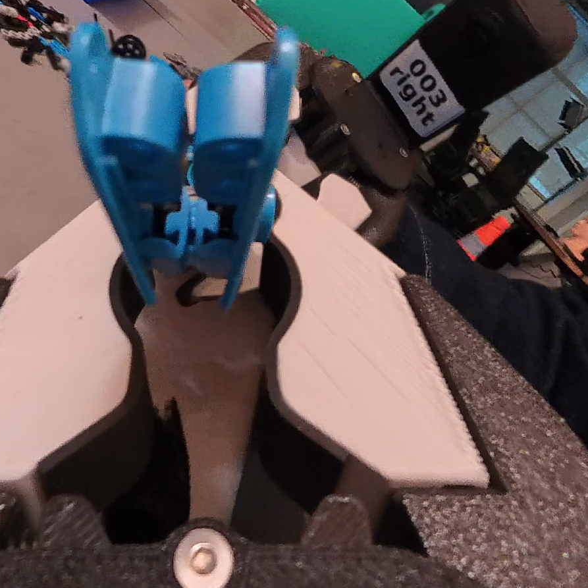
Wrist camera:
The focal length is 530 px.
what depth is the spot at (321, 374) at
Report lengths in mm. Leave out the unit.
80

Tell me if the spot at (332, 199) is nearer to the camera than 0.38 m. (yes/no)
yes

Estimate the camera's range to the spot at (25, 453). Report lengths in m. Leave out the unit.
0.06

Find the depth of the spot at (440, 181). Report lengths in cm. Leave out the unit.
467

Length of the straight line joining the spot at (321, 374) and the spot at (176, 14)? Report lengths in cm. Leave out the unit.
75

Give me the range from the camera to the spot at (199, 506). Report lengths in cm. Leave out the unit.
22

